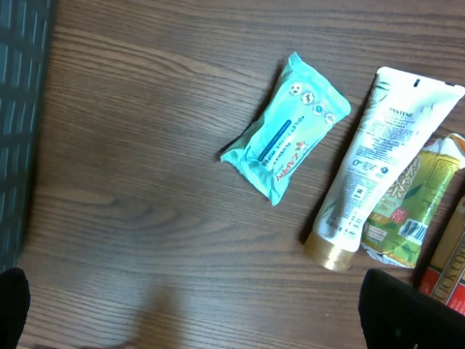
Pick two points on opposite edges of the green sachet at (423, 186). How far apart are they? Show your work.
Actual size ~ 14.0 cm
Edge pixels: (380, 260), (455, 133)
Apparent size = sqrt((455 - 380)**2 + (260 - 133)**2) = 147 px
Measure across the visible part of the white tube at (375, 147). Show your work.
Actual size ~ 20.4 cm
Edge pixels: (308, 247), (424, 77)
Apparent size = sqrt((424 - 308)**2 + (247 - 77)**2) = 206 px
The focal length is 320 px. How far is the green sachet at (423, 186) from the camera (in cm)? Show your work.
Distance from the camera = focal length * actual size / apparent size = 320 * 14.0 / 147 = 30.5 cm
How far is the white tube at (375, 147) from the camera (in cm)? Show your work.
Distance from the camera = focal length * actual size / apparent size = 320 * 20.4 / 206 = 31.7 cm
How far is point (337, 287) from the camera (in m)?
0.366
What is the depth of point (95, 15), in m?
0.319
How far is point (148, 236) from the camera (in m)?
0.353
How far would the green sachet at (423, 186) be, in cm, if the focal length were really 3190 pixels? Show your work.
Distance from the camera = focal length * actual size / apparent size = 3190 * 14.0 / 147 = 303.8 cm
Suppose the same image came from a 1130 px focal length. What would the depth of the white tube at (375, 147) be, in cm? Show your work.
Distance from the camera = focal length * actual size / apparent size = 1130 * 20.4 / 206 = 111.9 cm
